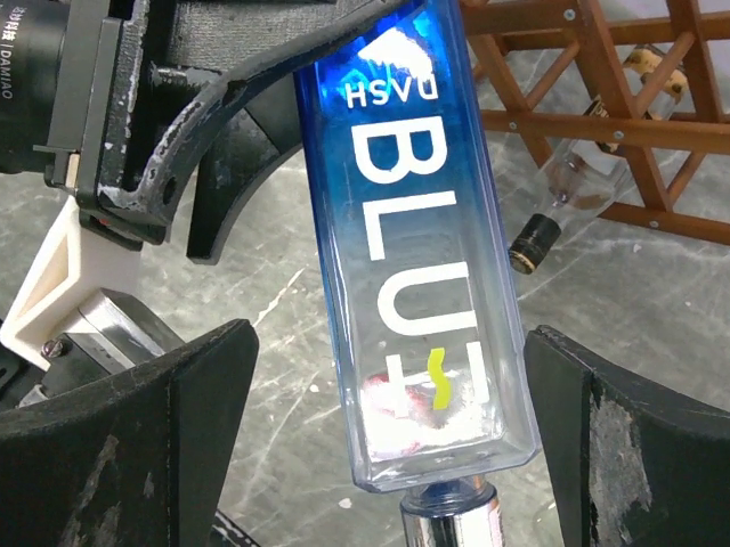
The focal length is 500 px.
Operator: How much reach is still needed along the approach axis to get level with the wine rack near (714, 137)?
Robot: Around 19.2 cm
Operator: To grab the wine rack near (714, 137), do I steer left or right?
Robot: Right
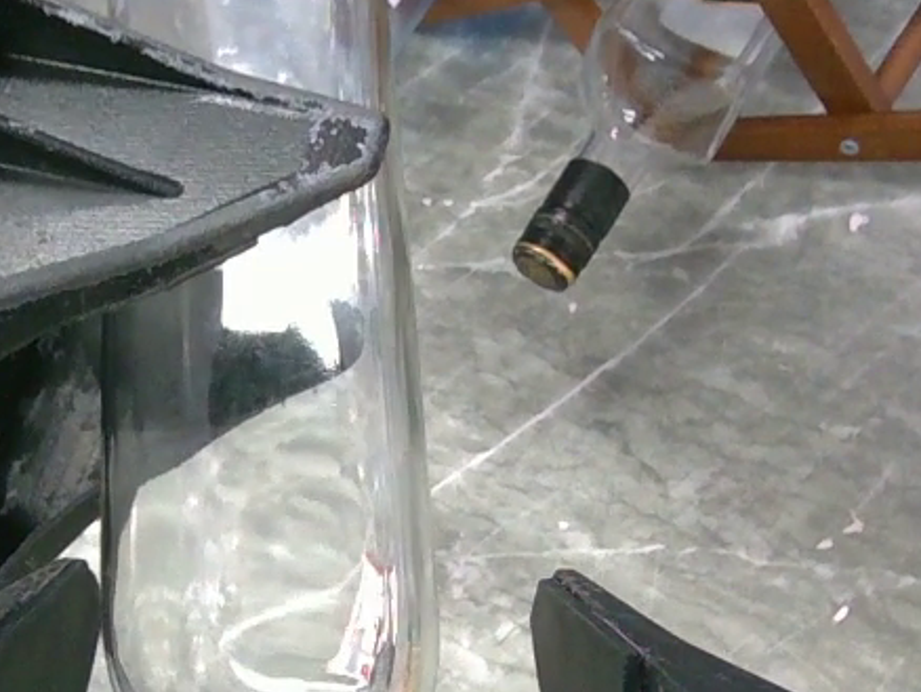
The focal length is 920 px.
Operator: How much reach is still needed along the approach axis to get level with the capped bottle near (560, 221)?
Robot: Around 22.3 cm
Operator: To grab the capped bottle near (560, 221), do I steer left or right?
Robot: Right
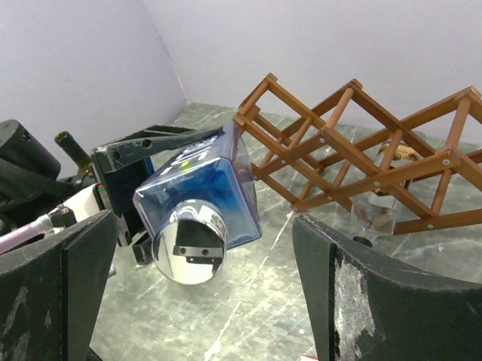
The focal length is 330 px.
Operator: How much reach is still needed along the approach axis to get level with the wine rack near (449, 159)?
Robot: Around 17.8 cm
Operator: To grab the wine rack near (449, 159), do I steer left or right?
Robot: Right
